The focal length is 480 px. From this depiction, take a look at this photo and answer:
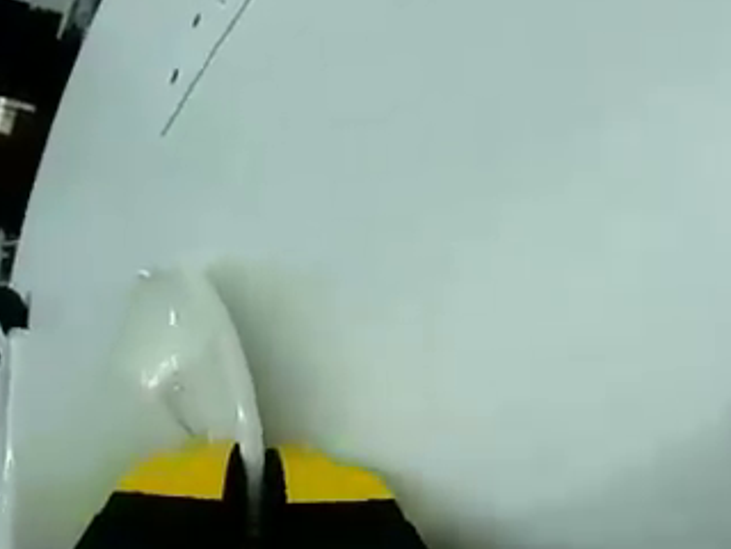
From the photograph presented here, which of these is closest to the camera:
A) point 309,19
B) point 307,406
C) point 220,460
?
point 220,460

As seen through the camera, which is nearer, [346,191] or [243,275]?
[346,191]

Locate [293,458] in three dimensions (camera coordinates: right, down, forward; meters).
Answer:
(-0.015, 0.044, 0.109)

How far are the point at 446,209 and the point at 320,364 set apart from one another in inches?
2.10

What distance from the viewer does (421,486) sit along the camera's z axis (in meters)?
0.099

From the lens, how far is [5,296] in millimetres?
621

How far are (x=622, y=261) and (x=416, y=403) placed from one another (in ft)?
0.172

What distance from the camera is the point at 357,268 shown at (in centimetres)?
12.4

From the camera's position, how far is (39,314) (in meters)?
0.556

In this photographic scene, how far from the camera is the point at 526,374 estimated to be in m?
0.087

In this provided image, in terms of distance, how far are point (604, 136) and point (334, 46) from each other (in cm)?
9.6

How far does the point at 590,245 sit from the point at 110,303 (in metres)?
0.288

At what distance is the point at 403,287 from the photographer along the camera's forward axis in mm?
112

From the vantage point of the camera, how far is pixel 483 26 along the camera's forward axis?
0.102 metres

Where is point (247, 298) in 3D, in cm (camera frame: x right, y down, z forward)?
(-3.9, 0.8, 15.7)

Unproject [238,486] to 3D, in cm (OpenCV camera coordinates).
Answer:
(-2.7, 5.0, 10.3)

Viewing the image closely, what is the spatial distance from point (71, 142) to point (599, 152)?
66.5cm

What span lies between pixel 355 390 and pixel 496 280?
0.045 metres

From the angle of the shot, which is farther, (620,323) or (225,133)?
(225,133)

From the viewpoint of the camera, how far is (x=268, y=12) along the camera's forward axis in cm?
17.9

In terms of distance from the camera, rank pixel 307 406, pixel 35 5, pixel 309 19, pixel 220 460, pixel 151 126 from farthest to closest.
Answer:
pixel 35 5
pixel 151 126
pixel 309 19
pixel 307 406
pixel 220 460

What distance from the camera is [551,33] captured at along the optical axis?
0.290 feet

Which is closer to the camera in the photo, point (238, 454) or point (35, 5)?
point (238, 454)
